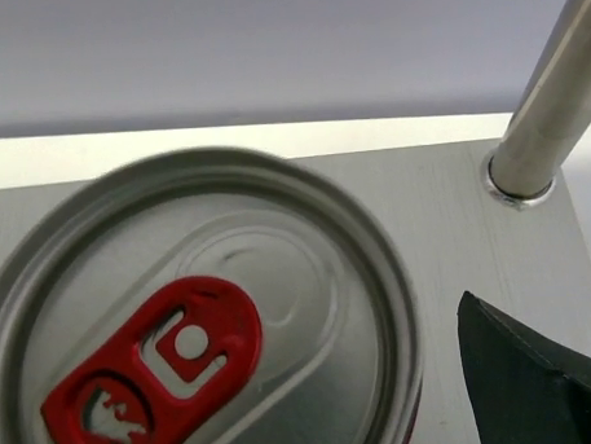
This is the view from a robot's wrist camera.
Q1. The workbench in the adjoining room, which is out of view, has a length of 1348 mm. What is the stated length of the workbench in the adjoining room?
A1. The stated length of the workbench is 1348 mm.

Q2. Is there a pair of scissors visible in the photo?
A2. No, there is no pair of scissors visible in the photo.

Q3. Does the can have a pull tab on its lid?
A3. Yes, it does.

Q4. Checking alignment with the round metal post seen at x=583, y=49: does the arm go left or right?
A4. right

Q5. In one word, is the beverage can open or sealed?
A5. Sealed

